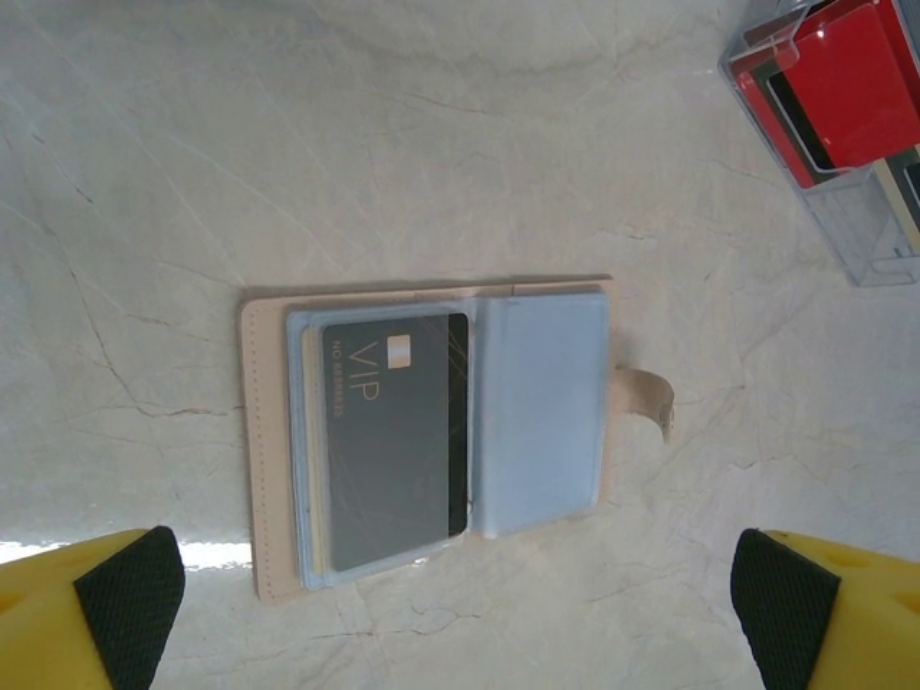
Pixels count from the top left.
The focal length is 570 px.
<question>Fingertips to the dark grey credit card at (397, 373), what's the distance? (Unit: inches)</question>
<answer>4.1 in</answer>
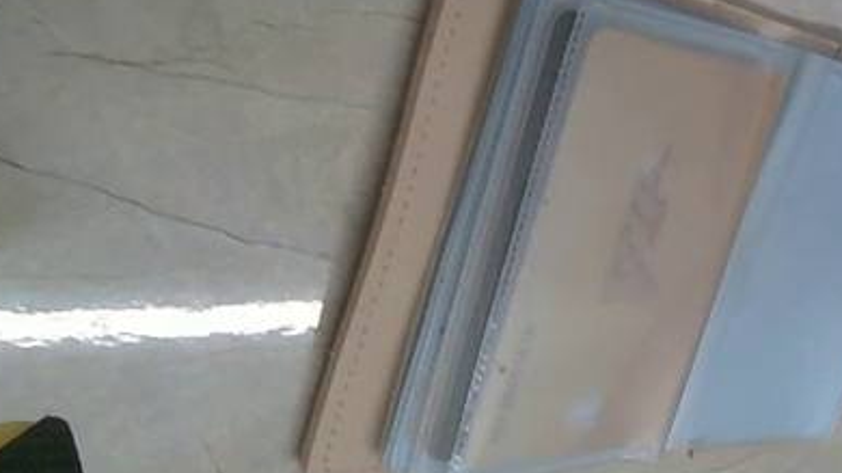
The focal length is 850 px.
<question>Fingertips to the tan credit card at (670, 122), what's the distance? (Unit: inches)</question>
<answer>3.4 in</answer>
